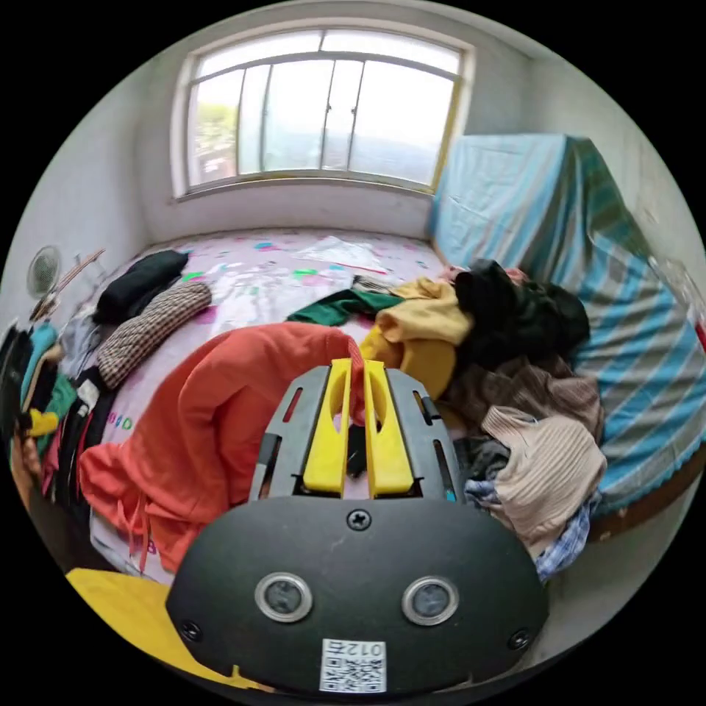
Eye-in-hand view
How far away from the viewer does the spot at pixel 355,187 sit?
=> 161.4 centimeters
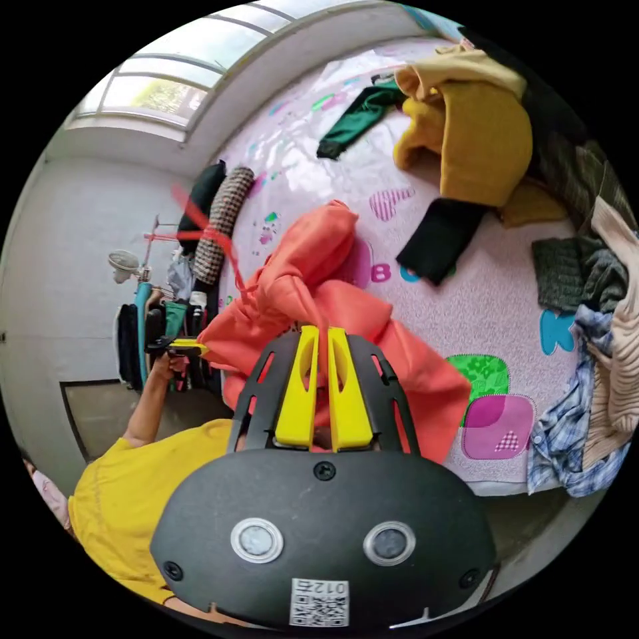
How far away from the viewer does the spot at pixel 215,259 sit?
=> 84.4 centimeters
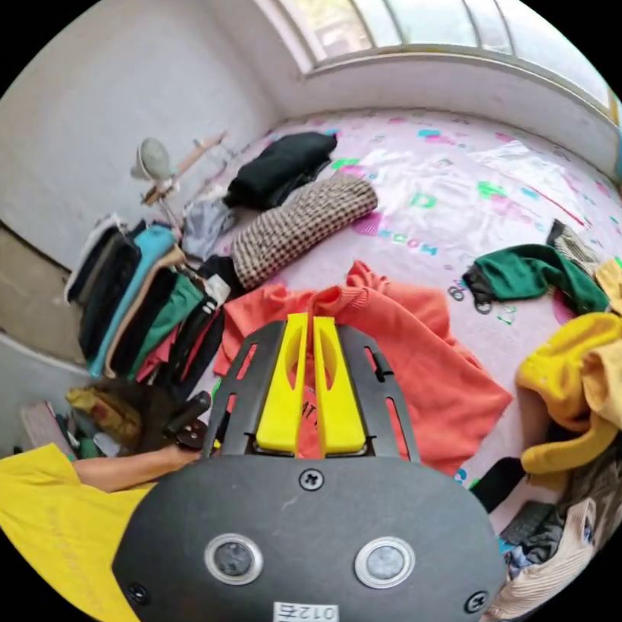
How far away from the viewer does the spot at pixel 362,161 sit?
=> 103.5 centimeters
